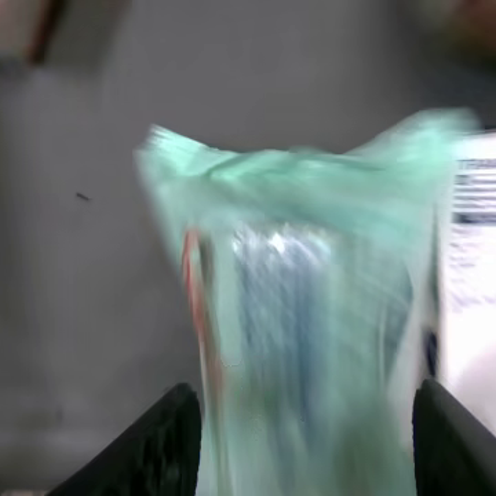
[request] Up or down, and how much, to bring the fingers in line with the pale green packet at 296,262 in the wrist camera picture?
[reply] 1 cm up
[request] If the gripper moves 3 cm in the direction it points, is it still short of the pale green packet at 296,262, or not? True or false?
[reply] true
